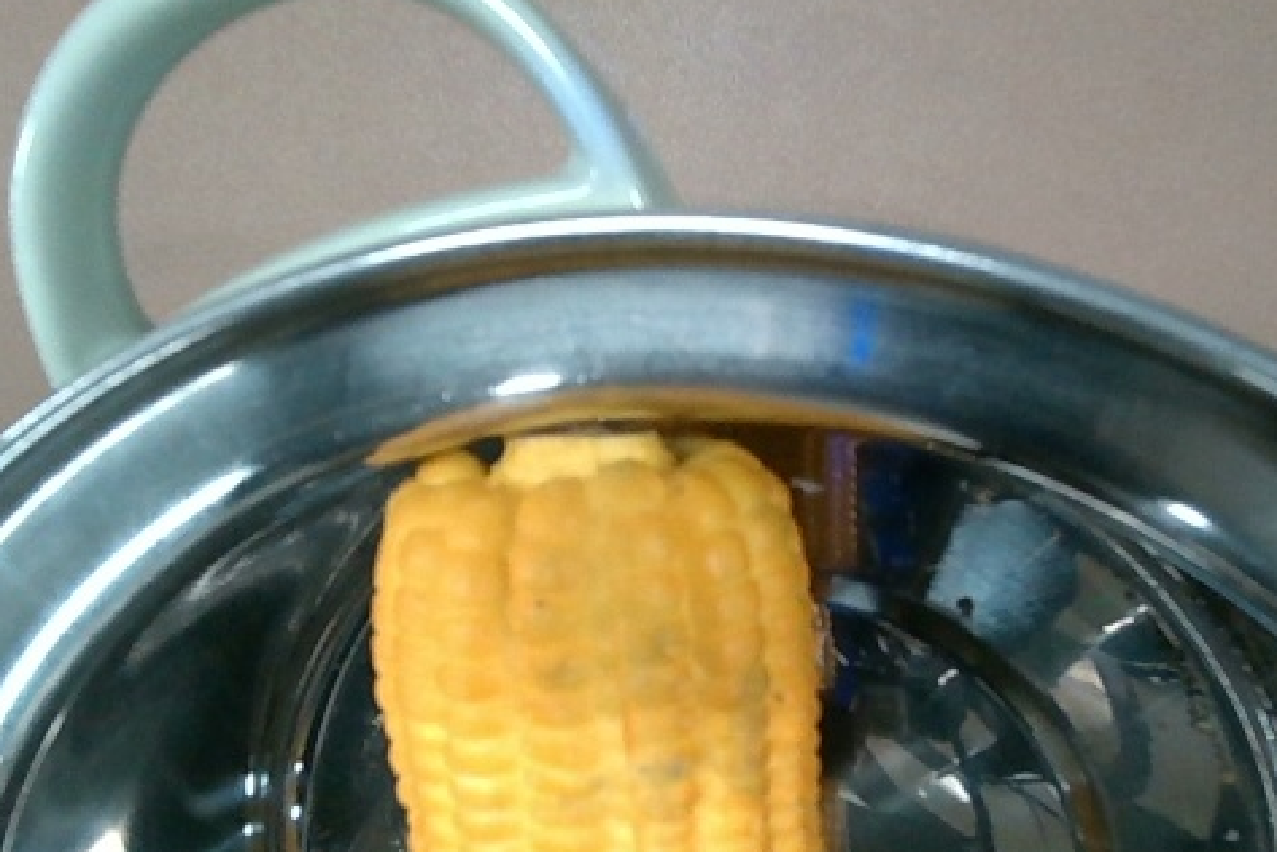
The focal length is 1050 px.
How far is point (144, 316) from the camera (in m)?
0.12
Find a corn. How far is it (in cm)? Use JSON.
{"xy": [594, 648], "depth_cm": 10.5}
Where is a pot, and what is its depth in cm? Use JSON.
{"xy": [1200, 707], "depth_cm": 16.3}
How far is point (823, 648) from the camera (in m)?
0.17
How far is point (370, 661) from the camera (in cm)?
16.3
